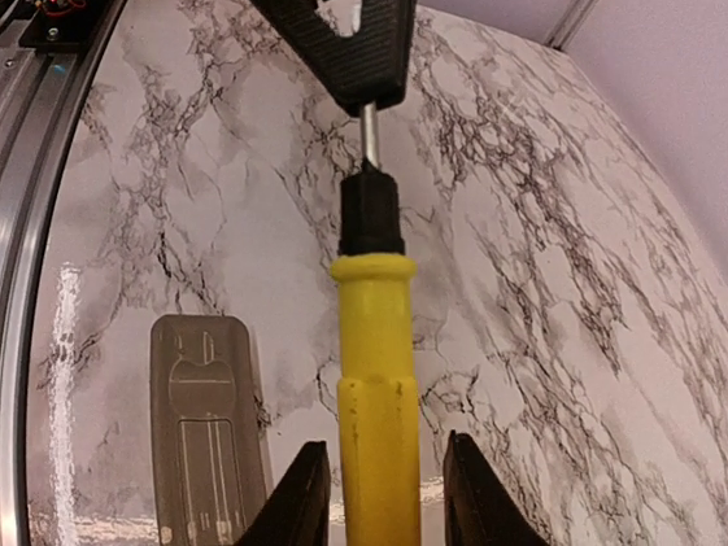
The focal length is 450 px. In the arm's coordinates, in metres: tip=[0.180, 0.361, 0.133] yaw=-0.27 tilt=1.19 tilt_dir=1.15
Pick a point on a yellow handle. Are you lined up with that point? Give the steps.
Yellow handle: pixel (376, 352)
Spot straight below the gripper: (386, 455)
Gap right in the picture ≈ -0.011 m
Gap up in the picture ≈ 0.017 m
Picture right, in the arm's axes = (cos(yaw), sin(yaw)) = (cos(-0.27), sin(-0.27)) = (0.964, -0.267)
Picture up, in the arm's axes = (-sin(yaw), cos(yaw)) = (0.267, 0.964)
Move = gap right × picture right + gap up × picture up = -0.011 × (0.964, -0.267) + 0.017 × (0.267, 0.964) = (-0.006, 0.019) m
Target = tip + move = (0.180, 0.361) + (-0.006, 0.019) = (0.174, 0.380) m
Length of the move = √((-0.006)² + 0.019²) = 0.01992 m
Lined up (within 0.02 m)? 0.01992 < 0.02, so yes
